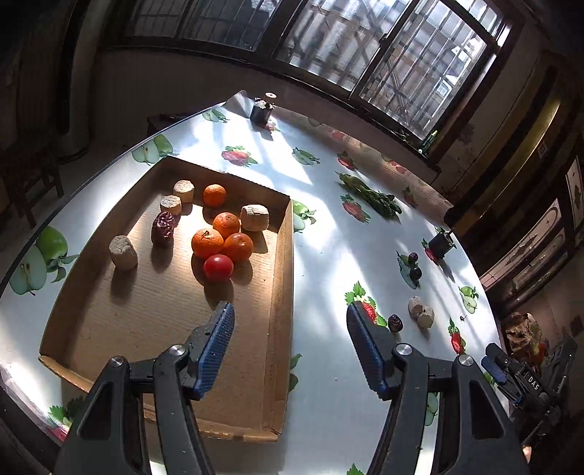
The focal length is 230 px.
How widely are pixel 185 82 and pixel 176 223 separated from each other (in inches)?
53.31

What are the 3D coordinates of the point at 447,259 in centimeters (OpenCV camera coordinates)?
(47.5, 4.0, 56.0)

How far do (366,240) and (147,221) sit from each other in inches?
14.28

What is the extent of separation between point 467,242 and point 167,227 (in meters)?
1.703

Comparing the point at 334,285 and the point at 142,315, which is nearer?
the point at 142,315

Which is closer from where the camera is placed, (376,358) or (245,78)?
(376,358)

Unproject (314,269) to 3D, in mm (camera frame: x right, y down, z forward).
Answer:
(32, 32, 303)

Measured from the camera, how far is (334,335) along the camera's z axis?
0.248 m

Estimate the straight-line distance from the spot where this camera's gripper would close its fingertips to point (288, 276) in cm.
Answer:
10.5

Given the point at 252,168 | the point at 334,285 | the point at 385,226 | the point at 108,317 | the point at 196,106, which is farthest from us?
the point at 196,106

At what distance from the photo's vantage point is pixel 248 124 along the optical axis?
0.557 meters

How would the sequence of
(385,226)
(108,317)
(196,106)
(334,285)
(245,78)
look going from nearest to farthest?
(108,317) < (334,285) < (385,226) < (245,78) < (196,106)

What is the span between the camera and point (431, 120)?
113.9 centimetres

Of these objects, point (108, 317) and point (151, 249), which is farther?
point (151, 249)

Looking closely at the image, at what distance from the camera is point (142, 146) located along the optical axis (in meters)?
0.276

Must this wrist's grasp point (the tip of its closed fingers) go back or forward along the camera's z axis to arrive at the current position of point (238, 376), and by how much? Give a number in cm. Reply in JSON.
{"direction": "forward", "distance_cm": 4.4}

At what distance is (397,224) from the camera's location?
1.723ft

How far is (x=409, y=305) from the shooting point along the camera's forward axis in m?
0.334

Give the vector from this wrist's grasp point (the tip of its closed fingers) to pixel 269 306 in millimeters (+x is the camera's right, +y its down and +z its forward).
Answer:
(-23, 31, 108)

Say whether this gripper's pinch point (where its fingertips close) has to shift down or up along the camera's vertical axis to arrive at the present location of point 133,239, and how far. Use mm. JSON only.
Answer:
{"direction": "up", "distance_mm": 42}

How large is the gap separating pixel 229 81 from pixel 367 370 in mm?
1443

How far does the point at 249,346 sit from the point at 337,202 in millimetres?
344

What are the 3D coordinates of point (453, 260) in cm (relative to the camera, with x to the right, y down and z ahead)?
(50.2, 4.6, 56.2)

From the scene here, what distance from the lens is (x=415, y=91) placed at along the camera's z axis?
1025 millimetres

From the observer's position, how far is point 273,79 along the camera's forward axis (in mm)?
1016

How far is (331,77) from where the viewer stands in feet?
3.578

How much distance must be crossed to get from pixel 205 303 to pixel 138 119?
1.717 meters
